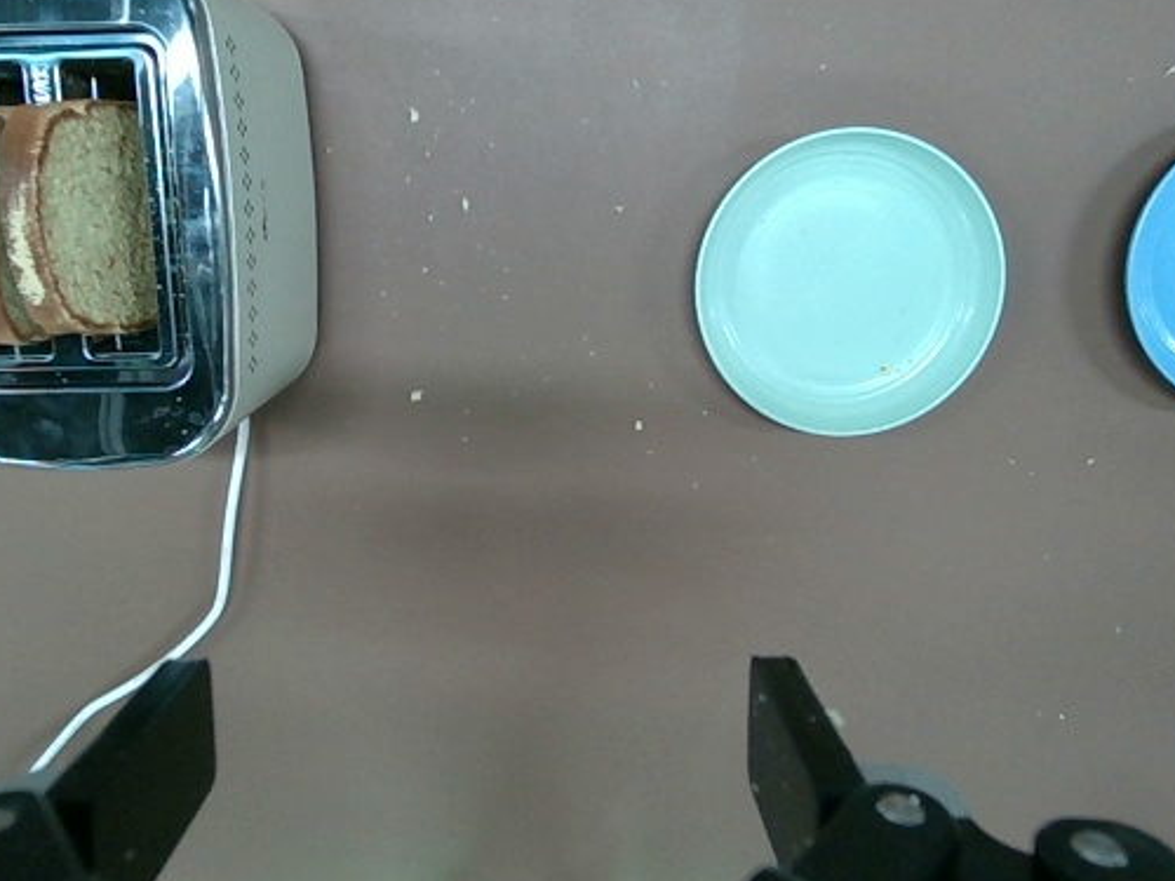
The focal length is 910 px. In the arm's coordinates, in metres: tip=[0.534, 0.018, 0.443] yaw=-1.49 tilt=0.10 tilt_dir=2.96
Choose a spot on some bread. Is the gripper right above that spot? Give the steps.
Bread: pixel (45, 217)
Spot straight below the gripper: (543, 298)
Error right in the image ≈ -0.202 m
Error up in the image ≈ 0.072 m
Image right, in the arm's axes = (cos(yaw), sin(yaw)) = (cos(-1.49), sin(-1.49)) = (0.081, -0.997)
Image up, in the arm's axes = (-sin(yaw), cos(yaw)) = (0.997, 0.081)
Move = error right · image right + error up · image up = -0.202 · (0.081, -0.997) + 0.072 · (0.997, 0.081) = (0.055, 0.207) m
Target = tip + move = (0.534, 0.018) + (0.055, 0.207) = (0.589, 0.225) m
Distance to move = √(0.055² + 0.207²) = 0.214 m
Lined up (within 0.02 m)? 0.214 ≥ 0.02, so no
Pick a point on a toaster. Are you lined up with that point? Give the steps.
Toaster: pixel (29, 15)
Spot straight below the gripper: (543, 298)
Error right in the image ≈ -0.224 m
Error up in the image ≈ 0.160 m
Image right, in the arm's axes = (cos(yaw), sin(yaw)) = (cos(-1.49), sin(-1.49)) = (0.081, -0.997)
Image up, in the arm's axes = (-sin(yaw), cos(yaw)) = (0.997, 0.081)
Move = error right · image right + error up · image up = -0.224 · (0.081, -0.997) + 0.160 · (0.997, 0.081) = (0.141, 0.236) m
Target = tip + move = (0.534, 0.018) + (0.141, 0.236) = (0.675, 0.254) m
Distance to move = √(0.141² + 0.236²) = 0.275 m
Lined up (within 0.02 m)? 0.275 ≥ 0.02, so no
